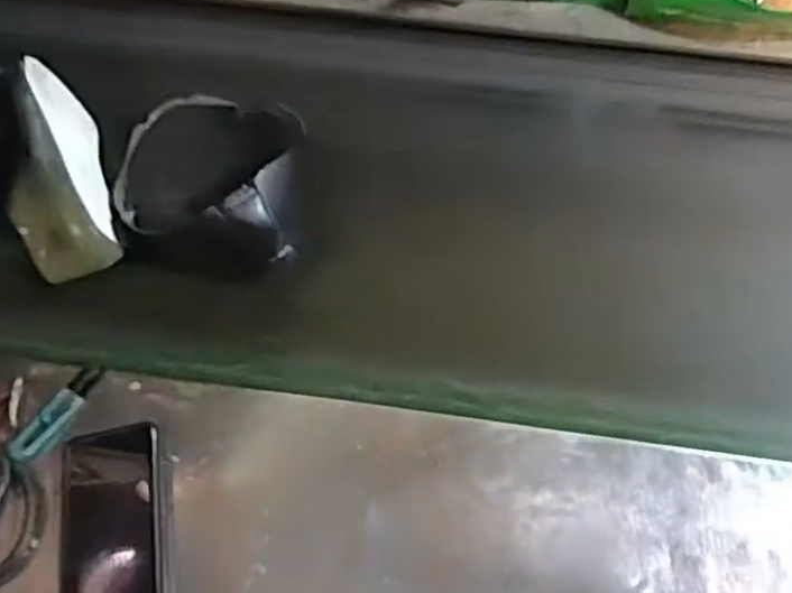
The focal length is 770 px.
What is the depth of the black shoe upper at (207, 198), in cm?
78.1
